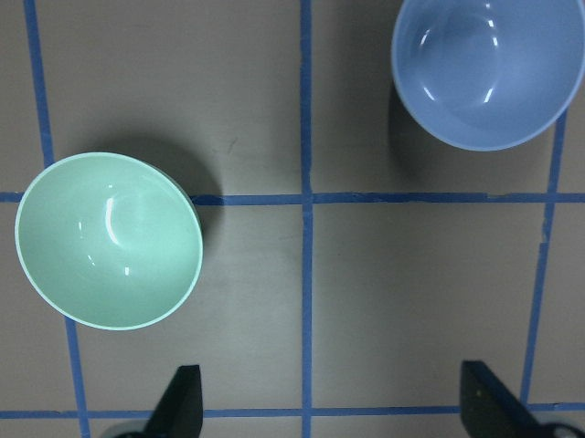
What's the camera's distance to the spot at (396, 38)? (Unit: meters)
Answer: 0.309 m.
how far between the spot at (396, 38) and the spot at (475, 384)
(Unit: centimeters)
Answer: About 25.6 cm, straight-line.
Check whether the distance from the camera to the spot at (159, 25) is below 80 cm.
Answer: yep
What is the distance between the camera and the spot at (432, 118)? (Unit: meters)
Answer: Estimated at 0.365 m.
